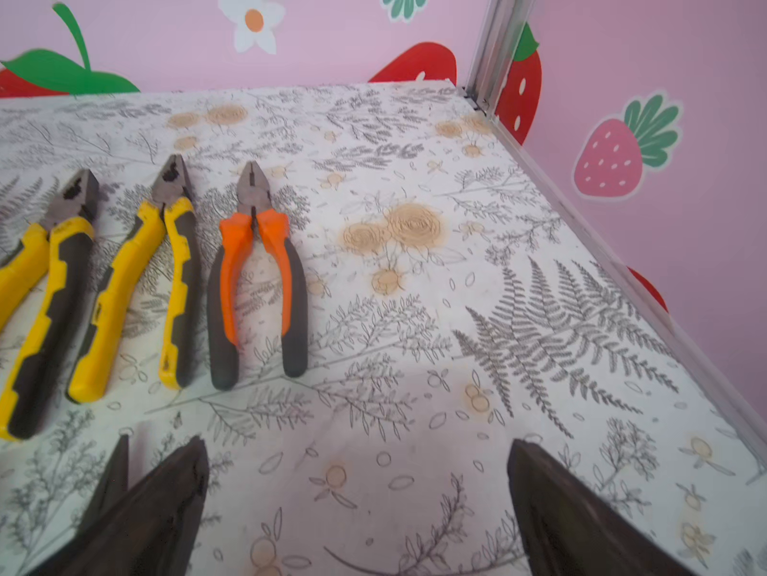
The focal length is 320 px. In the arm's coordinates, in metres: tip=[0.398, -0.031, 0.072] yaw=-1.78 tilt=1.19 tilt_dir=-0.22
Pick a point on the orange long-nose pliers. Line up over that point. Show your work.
Orange long-nose pliers: at (256, 214)
Going straight down, the gripper lands at: (351, 501)
Offset right in the image ≈ -0.063 m
Offset up in the image ≈ 0.143 m
Image right, in the arm's axes = (cos(yaw), sin(yaw)) = (cos(-1.78), sin(-1.78)) = (-0.208, -0.978)
Image up, in the arm's axes = (-sin(yaw), cos(yaw)) = (0.978, -0.208)
Move = offset right × image right + offset up × image up = -0.063 × (-0.208, -0.978) + 0.143 × (0.978, -0.208) = (0.153, 0.032) m
Target = tip + move = (0.398, -0.031) + (0.153, 0.032) = (0.551, 0.001) m
Distance to move = √(0.153² + 0.032²) = 0.156 m
Lined up already (within 0.02 m)? 0.156 ≥ 0.02, so no
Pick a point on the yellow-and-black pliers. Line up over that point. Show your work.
Yellow-and-black pliers: at (167, 212)
Going straight down, the gripper lands at: (351, 501)
Offset right in the image ≈ -0.122 m
Offset up in the image ≈ 0.144 m
Image right, in the arm's axes = (cos(yaw), sin(yaw)) = (cos(-1.78), sin(-1.78)) = (-0.208, -0.978)
Image up, in the arm's axes = (-sin(yaw), cos(yaw)) = (0.978, -0.208)
Move = offset right × image right + offset up × image up = -0.122 × (-0.208, -0.978) + 0.144 × (0.978, -0.208) = (0.166, 0.089) m
Target = tip + move = (0.398, -0.031) + (0.166, 0.089) = (0.564, 0.058) m
Distance to move = √(0.166² + 0.089²) = 0.188 m
Lined up already (within 0.02 m)? 0.188 ≥ 0.02, so no
